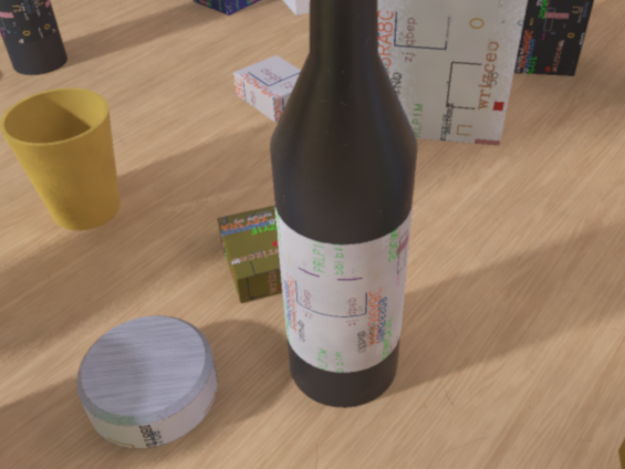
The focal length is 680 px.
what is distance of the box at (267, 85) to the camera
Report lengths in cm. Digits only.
69.5
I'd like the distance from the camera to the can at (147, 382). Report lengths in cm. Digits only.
42.7
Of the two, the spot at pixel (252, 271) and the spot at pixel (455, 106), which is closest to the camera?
spot at pixel (252, 271)
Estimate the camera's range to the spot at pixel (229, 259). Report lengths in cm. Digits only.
52.3
